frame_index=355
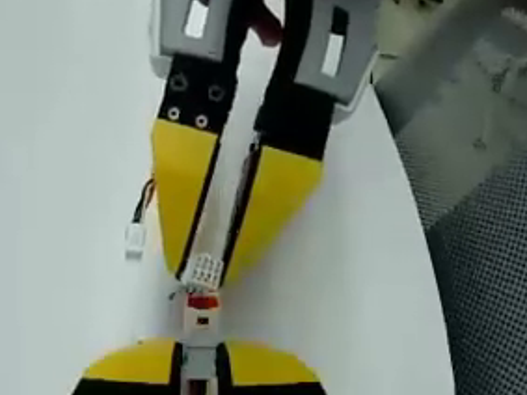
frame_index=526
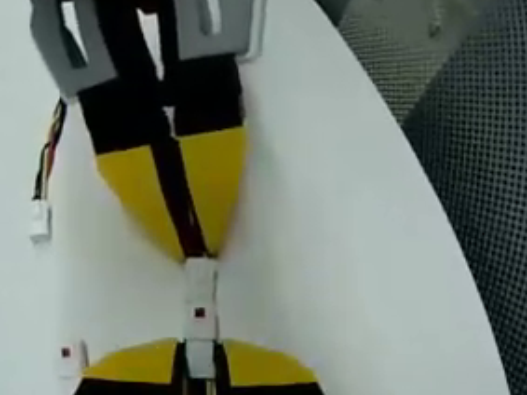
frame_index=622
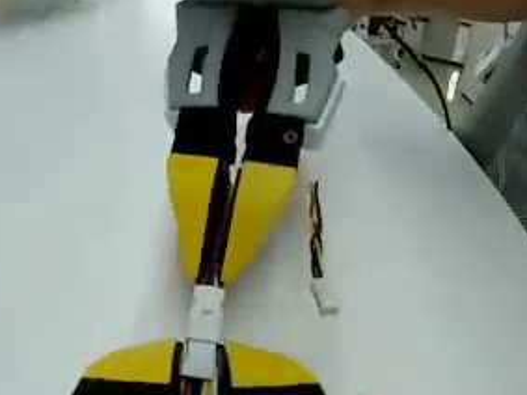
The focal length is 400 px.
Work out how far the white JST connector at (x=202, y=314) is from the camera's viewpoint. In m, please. around 0.129 metres
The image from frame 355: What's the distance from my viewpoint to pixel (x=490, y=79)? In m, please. around 0.260 metres
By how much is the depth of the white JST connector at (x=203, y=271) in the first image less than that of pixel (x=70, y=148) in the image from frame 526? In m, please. 0.045 metres
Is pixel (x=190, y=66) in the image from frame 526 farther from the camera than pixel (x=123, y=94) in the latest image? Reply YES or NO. NO
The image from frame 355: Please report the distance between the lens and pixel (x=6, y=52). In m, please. around 0.280 metres
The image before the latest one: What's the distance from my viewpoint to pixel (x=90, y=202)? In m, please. around 0.154 metres
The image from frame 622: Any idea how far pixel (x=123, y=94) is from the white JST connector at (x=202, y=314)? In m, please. around 0.257 metres
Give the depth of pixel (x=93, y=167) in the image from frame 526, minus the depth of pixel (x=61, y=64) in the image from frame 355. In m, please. -0.117 metres
